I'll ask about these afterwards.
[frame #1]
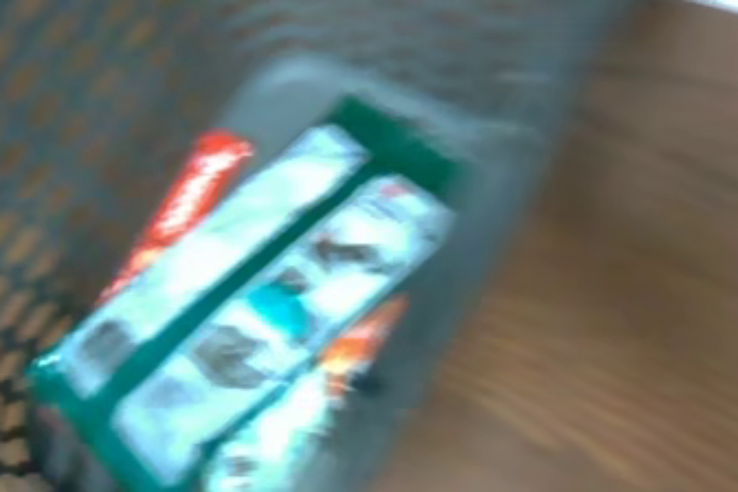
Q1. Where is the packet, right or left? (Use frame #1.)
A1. Left

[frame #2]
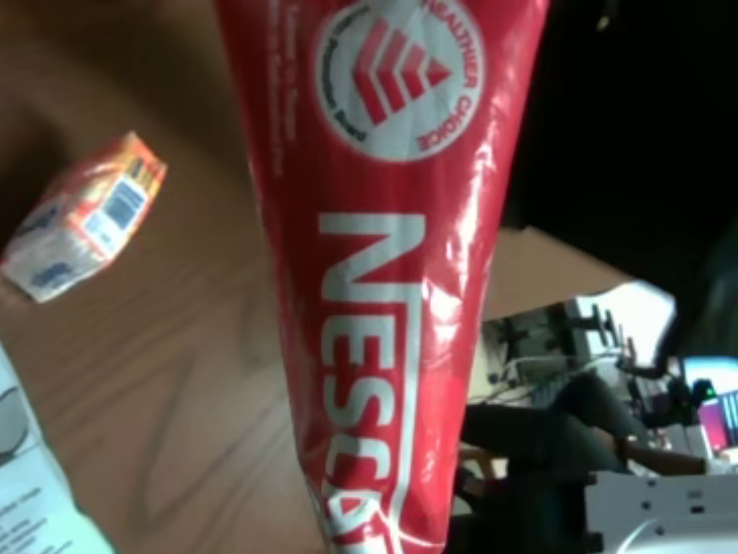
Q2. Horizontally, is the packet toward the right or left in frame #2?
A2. Left

